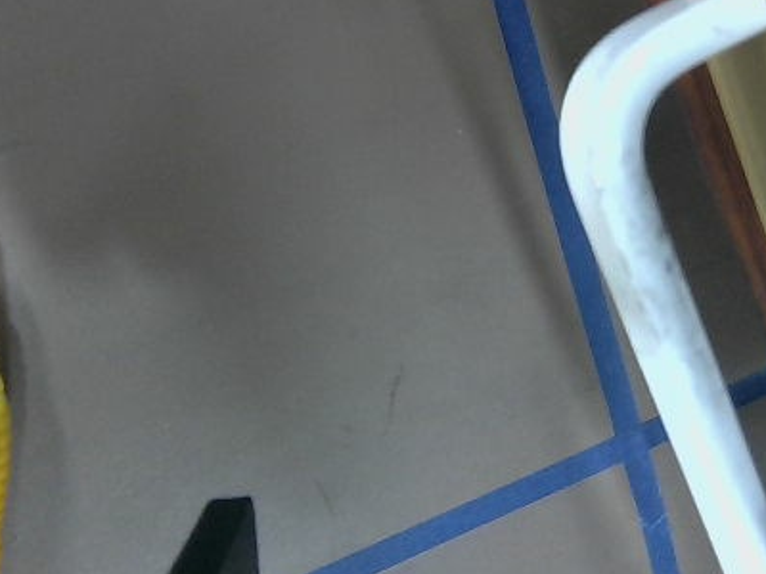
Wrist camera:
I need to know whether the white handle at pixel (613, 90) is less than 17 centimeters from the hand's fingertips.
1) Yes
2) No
1)
